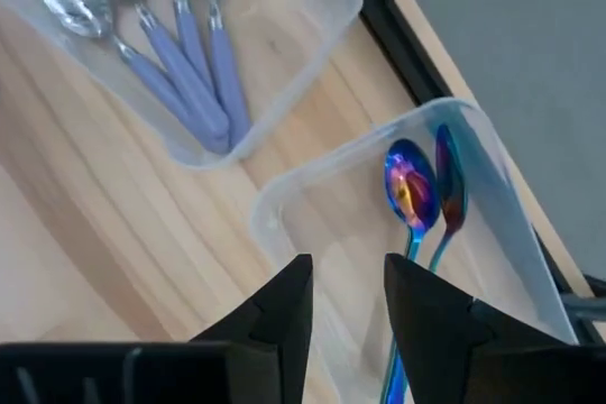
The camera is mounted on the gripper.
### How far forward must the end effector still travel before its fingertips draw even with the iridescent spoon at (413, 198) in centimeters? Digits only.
13.9

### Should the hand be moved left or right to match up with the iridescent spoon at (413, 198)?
right

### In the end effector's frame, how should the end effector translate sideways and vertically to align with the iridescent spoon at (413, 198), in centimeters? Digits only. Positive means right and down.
[5.3, 2.8]

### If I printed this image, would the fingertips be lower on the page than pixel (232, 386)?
no

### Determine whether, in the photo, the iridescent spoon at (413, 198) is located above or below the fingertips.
above

